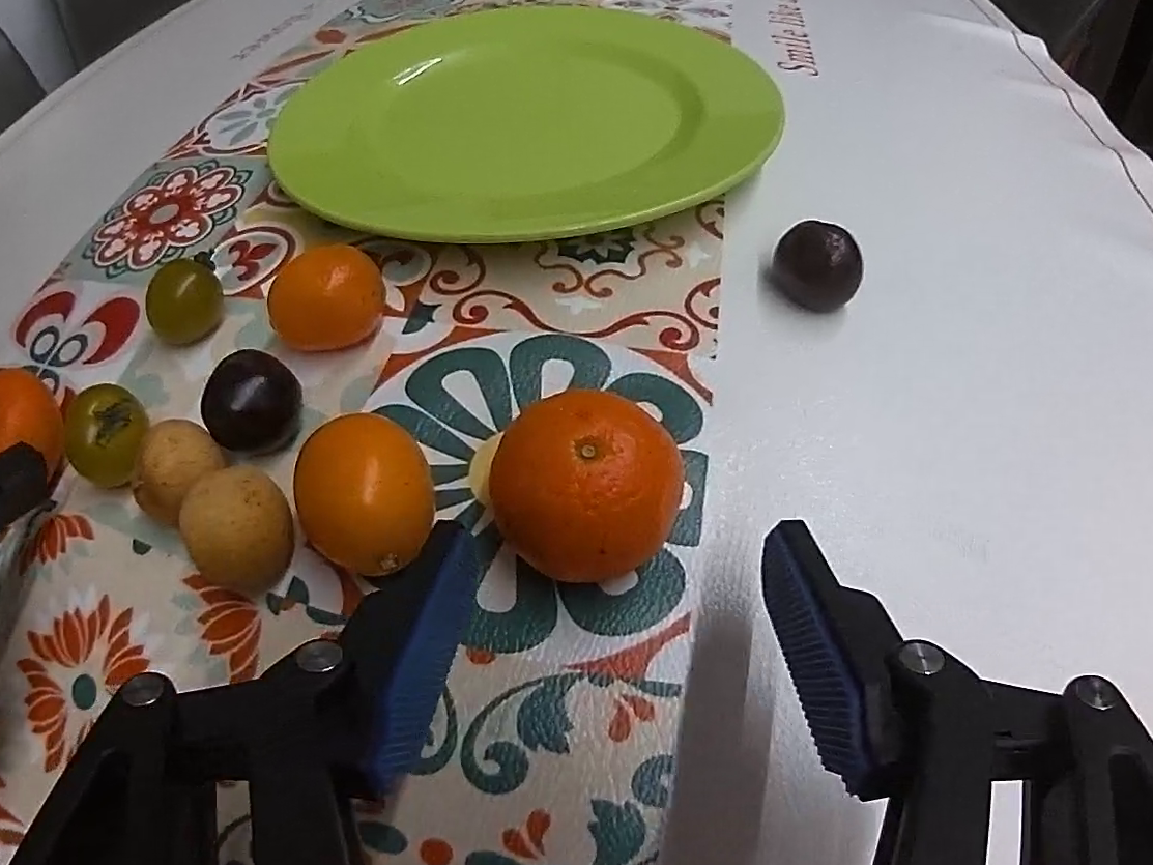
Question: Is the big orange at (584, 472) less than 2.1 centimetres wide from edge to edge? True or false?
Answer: false

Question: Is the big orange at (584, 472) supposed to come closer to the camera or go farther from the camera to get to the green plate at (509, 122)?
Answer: farther

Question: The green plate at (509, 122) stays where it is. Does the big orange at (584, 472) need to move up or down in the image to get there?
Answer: up

